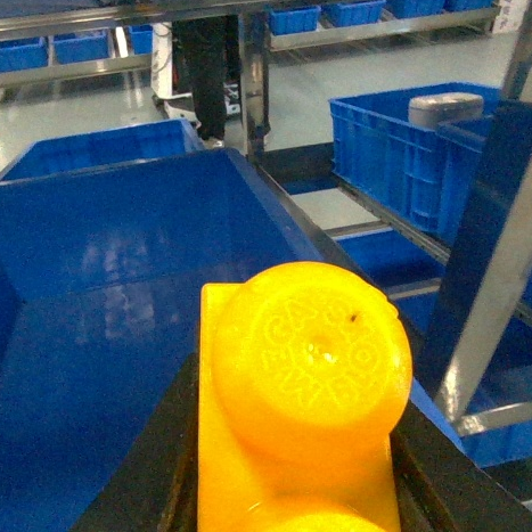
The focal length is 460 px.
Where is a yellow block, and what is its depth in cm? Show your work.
Location: (308, 373)
Endpoints: (200, 396), (407, 398)
Span in pixels = √((407 - 200)² + (398 - 396)²) = 207 px
Physical span ≈ 3.1 cm
Distance from the camera = focal length × physical span / span in pixels = 460 × 3.1 / 207 = 6.9 cm
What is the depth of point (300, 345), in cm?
6.5
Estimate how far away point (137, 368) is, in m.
0.516
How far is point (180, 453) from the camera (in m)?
0.066
